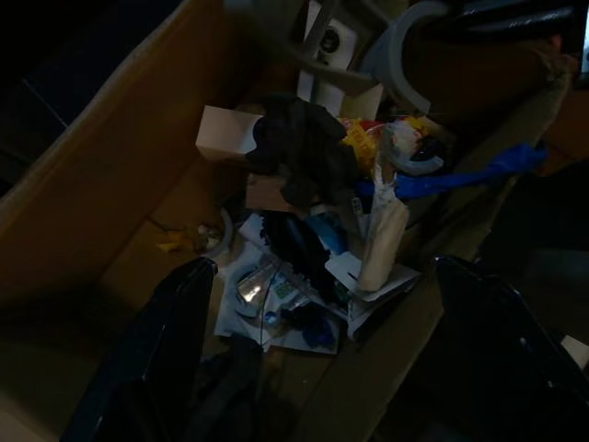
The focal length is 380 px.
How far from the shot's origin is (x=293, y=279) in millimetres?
383

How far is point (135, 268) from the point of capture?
1.341ft

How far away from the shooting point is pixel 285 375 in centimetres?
39.3

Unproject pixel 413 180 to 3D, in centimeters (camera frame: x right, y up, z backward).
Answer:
(10.6, 3.7, -34.7)

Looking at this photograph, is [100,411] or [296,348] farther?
[296,348]

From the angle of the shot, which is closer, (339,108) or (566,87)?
(566,87)

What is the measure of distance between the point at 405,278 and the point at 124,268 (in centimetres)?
29.2

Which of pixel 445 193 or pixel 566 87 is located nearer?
pixel 566 87

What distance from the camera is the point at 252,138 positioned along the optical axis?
38.6cm

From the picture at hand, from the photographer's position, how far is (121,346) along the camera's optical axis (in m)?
0.07

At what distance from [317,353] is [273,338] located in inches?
1.94

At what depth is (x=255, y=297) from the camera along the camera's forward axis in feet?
1.27

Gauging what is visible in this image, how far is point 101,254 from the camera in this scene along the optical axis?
0.39 meters

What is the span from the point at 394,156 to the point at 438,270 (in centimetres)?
26.0

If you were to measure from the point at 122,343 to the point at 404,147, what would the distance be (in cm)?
33.9

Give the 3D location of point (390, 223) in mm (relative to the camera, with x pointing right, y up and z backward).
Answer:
(78, -3, -320)

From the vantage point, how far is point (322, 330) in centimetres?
38.5

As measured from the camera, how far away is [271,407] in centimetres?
38.2

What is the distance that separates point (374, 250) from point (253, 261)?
13.7cm

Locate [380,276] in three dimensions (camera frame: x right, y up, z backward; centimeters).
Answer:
(7.0, -4.8, -32.4)

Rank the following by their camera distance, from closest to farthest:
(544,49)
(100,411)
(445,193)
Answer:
1. (100,411)
2. (544,49)
3. (445,193)

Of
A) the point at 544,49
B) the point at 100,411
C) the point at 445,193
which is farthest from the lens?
the point at 445,193
